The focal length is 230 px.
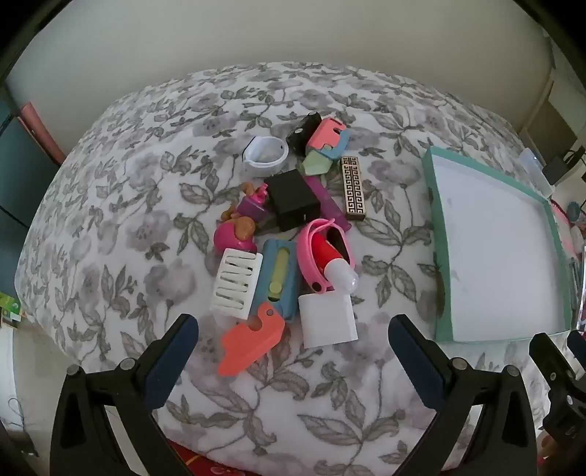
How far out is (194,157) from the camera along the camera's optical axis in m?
0.279

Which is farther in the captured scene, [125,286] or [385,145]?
[385,145]

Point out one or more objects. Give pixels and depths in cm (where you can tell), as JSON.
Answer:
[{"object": "floral blanket", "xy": [128, 205], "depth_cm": 25.8}, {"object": "pink band", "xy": [311, 253]}]

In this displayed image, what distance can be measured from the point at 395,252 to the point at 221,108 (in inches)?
14.22

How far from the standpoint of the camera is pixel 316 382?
168 mm

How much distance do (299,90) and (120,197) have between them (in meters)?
0.354

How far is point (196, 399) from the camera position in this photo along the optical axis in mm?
163

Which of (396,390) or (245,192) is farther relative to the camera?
(245,192)

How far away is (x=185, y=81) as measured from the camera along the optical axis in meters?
0.417

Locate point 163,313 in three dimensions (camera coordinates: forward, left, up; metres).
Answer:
(0.197, 0.132, -0.063)

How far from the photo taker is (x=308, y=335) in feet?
0.536

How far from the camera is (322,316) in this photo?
16.7 cm

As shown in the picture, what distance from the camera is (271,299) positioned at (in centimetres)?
18.7

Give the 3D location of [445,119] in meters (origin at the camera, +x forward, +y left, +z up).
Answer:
(0.288, -0.281, 0.242)

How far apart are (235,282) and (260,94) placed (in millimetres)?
357

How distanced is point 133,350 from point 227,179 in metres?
0.229

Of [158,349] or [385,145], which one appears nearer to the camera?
[158,349]

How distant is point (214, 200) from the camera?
24.6 centimetres
